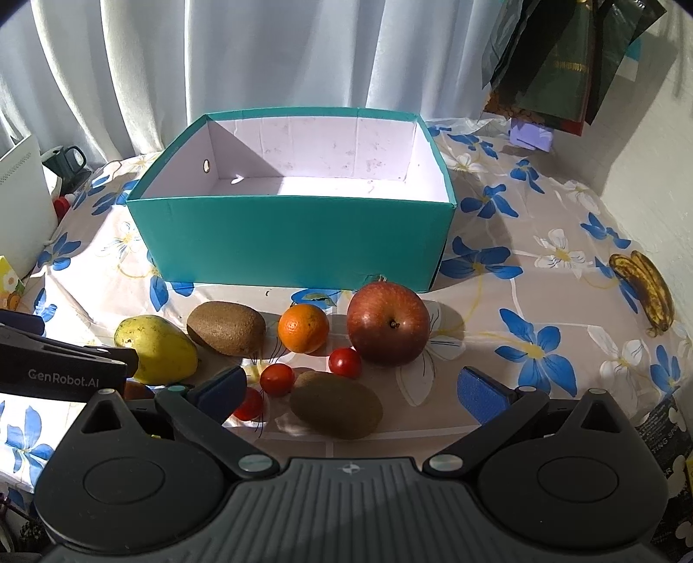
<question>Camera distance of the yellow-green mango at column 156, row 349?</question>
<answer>8.2 in</answer>
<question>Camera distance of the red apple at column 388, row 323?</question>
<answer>9.4 in</answer>
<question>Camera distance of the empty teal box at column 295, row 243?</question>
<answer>10.5 in</answer>
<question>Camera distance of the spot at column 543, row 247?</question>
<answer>14.9 in</answer>
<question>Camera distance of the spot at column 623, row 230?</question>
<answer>16.8 in</answer>
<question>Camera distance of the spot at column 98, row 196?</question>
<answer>16.8 in</answer>
